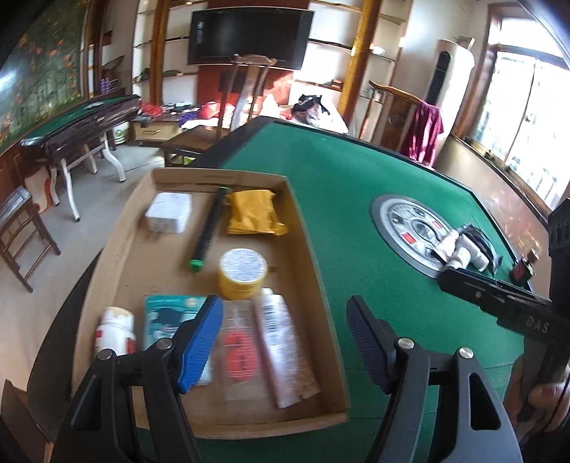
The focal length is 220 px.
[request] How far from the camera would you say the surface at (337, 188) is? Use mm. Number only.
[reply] 399
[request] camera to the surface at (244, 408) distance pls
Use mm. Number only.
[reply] 127
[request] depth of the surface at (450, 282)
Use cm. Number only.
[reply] 12.7
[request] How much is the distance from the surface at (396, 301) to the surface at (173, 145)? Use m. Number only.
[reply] 1.229
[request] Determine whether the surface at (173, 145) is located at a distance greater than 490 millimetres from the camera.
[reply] yes
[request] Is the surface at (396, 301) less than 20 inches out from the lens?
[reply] yes
